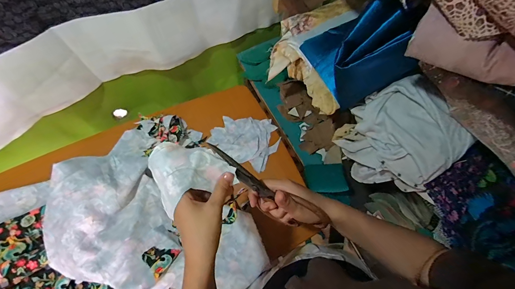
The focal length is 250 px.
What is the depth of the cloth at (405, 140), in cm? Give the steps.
Opposite edges: (352, 178), (447, 104)
Physical size ≈ 23.7 cm
Apparent size = √((447 - 352)² + (178 - 104)²) = 120 px
Distance = focal length · physical size / apparent size = 250 · 23.7 / 120 = 49.4 cm
